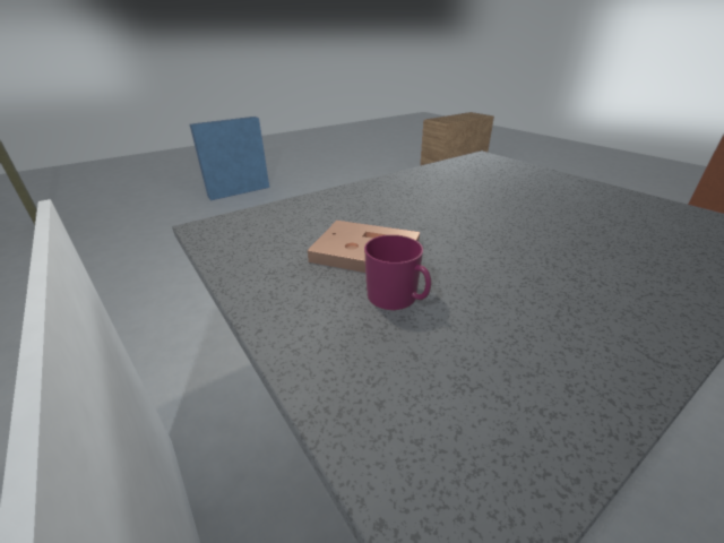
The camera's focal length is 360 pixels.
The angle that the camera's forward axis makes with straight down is 57 deg.
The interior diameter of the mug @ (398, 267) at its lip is 92 mm.
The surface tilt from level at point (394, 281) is 87 deg.
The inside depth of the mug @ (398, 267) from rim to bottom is 92 mm.
